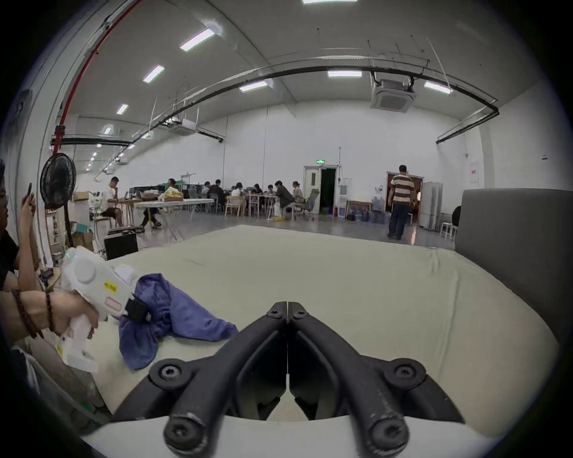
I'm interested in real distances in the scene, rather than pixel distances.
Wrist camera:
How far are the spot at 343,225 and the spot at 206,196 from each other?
489 centimeters
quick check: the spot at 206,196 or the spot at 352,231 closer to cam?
the spot at 352,231
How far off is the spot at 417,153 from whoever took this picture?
510 centimeters
